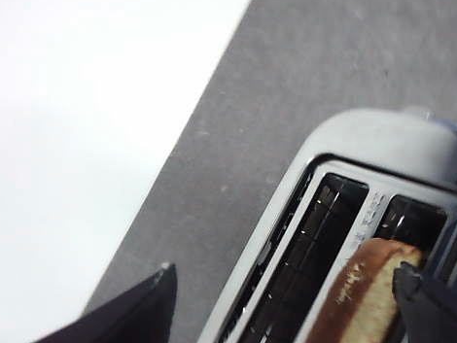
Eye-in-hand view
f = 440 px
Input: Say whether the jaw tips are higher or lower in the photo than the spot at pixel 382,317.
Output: In the photo, the jaw tips appear higher than the spot at pixel 382,317.
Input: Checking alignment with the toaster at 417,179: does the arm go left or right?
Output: For the toaster at 417,179, it's right.
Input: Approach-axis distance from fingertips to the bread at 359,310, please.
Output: That'd be 9.0 centimetres.
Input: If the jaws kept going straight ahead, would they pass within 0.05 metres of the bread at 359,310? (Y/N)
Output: N
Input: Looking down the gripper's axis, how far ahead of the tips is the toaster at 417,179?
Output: Around 14.8 centimetres forward.
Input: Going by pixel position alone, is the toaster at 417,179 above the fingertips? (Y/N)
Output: Y.
